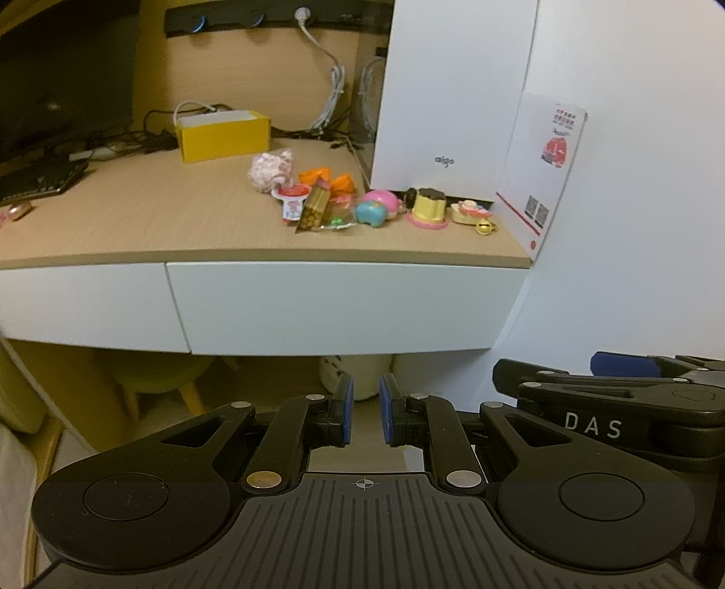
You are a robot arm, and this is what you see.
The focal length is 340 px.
Could you estimate how far point [388, 265] is from the camera?
(A) 220 mm
(B) 415 mm
-> B
For this image, determine the depth of point [268, 195].
(A) 263 mm
(B) 473 mm
-> B
which is deeper point [357, 442] or point [495, 114]
(A) point [495, 114]
(B) point [357, 442]
-> B
How far apart are point [495, 114] and point [263, 182] in real space, point to point?
(A) 783 mm
(B) 175 mm
(C) 370 mm
(D) 1656 mm
-> C
I need the actual distance from point [268, 195] to point [214, 137], not the on-screen one.
(A) 90 mm
(B) 52 mm
(C) 157 mm
(D) 274 mm
-> D
How far is it from point [388, 265] over to point [357, 442]?
(A) 749 mm
(B) 1303 mm
-> A
I need to know which of point [214, 137] and point [263, 182] is farther from the camera.
(A) point [263, 182]
(B) point [214, 137]
-> B
